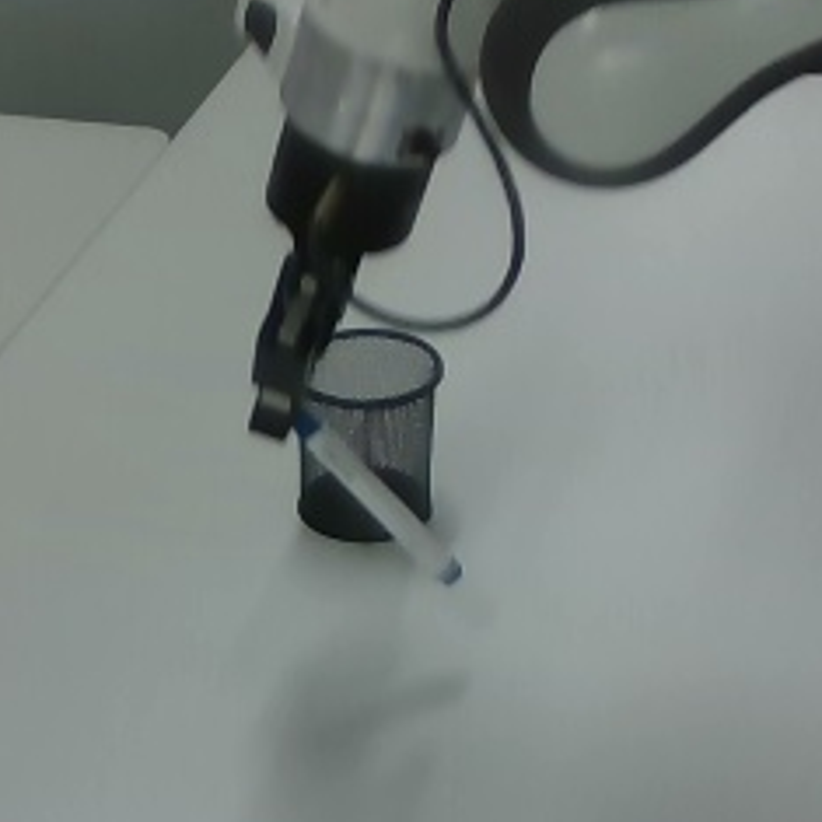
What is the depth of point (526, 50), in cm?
83.7
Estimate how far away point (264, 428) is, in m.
1.097
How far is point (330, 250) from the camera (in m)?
1.004
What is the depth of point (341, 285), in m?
1.034
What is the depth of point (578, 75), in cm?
82.7
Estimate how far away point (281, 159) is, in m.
1.000
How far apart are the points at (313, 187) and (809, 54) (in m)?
0.244
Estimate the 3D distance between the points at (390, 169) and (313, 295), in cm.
7.2
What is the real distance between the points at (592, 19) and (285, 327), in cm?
23.6
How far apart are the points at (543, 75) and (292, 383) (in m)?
0.247
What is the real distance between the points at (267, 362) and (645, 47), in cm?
27.1
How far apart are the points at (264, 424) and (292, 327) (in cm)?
9.3
